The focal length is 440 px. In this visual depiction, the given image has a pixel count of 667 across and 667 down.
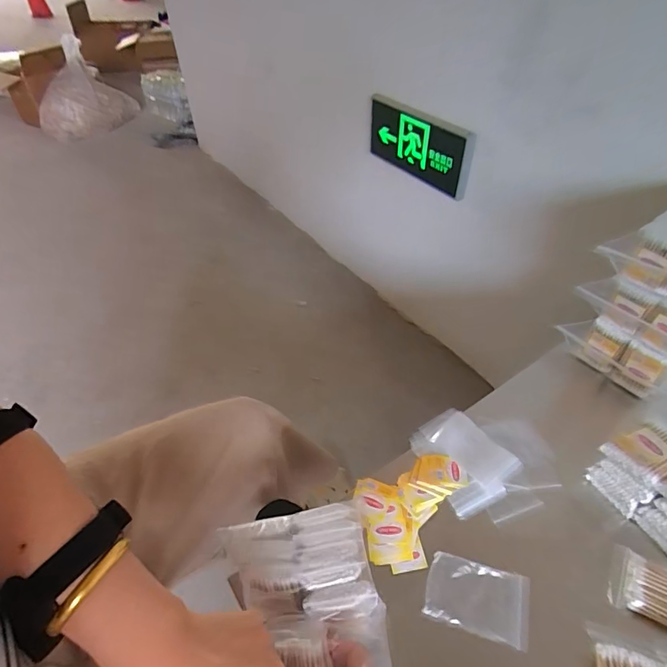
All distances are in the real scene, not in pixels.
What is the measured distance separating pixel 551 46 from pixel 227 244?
4.826 feet

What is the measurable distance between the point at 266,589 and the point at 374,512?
157 mm

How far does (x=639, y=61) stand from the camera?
634mm

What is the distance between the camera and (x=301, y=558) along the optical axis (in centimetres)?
41.7

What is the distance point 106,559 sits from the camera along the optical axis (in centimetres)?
29.0

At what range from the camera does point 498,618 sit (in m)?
0.432

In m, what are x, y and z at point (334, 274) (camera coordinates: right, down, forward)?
(0.006, -0.220, 1.635)

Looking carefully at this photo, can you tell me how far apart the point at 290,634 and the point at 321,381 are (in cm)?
88.8

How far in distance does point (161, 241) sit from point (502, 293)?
1567mm

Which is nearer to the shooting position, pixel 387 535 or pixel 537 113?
pixel 387 535

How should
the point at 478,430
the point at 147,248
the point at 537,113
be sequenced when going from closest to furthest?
the point at 478,430 < the point at 537,113 < the point at 147,248

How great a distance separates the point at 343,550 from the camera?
1.386ft

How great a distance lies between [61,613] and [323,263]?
4.831 ft

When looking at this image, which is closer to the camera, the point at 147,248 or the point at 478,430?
the point at 478,430

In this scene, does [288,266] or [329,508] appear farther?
[288,266]

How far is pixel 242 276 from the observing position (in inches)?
70.83

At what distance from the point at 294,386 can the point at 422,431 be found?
0.714 m

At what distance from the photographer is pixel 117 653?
10.89 inches

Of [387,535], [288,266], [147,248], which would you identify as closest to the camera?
[387,535]

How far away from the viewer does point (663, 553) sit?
0.470 metres

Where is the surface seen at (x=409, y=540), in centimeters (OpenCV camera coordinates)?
(8.6, 23.3, 49.1)

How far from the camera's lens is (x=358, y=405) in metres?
1.193

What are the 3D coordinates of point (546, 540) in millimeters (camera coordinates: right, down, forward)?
(240, 233, 490)
